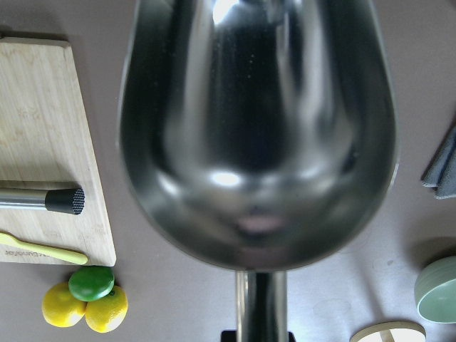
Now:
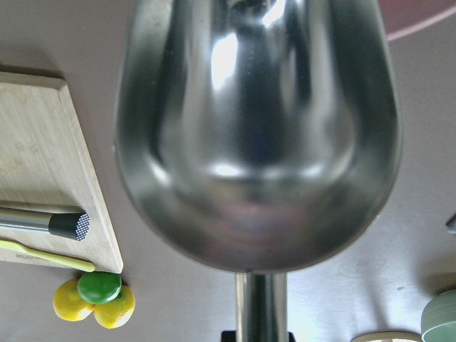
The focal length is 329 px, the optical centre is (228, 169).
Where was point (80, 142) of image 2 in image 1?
[80, 107]
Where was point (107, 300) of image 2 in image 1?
[99, 296]
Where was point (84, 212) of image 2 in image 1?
[80, 188]
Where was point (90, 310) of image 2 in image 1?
[81, 314]
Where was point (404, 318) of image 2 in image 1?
[398, 302]
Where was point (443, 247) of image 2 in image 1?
[423, 207]
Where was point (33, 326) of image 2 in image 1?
out of view
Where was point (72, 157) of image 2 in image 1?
[72, 122]
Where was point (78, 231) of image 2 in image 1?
[74, 203]
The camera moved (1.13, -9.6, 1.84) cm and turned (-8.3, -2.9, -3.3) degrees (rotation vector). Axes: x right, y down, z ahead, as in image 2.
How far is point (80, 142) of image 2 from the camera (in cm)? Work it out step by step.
Same point in image 1: (80, 107)
Lens distortion: small
Corrected for the turn = (80, 107) rotated by (8.3, 2.9, 3.3) degrees = (99, 50)
Disparity in y = 50 - 142 = -92 px
Pixels from centre = 50 - 169 = -119 px
Depth = (focal length · move down - pixels from centre · move ahead) / disparity = (329 · (-9.6) - (-119) · 1.84) / (-92) = (-3158.4 - (-218.96)) / (-92) = -2939.44 / (-92) = 32.0 cm
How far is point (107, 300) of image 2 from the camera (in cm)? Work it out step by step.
Same point in image 1: (99, 296)
Lens distortion: small
Corrected for the turn = (99, 296) rotated by (8.3, 2.9, 3.3) degrees = (117, 235)
Disparity in y = 235 - 300 = -65 px
Pixels from centre = 235 - 169 = 66 px
Depth = (focal length · move down - pixels from centre · move ahead) / disparity = (329 · (-9.6) - 66 · 1.84) / (-65) = (-3158.4 - 121.44) / (-65) = -3279.84 / (-65) = 50.5 cm
